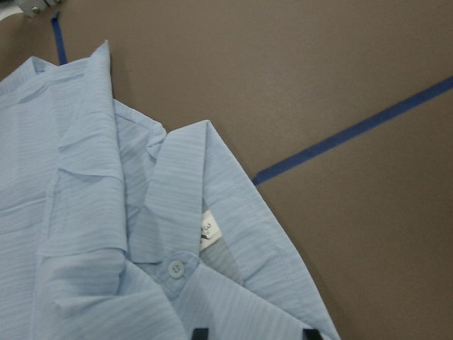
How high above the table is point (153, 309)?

3.3 cm

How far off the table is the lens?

23.8 cm

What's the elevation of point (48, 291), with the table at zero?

3.5 cm

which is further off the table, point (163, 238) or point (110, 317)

Point (110, 317)

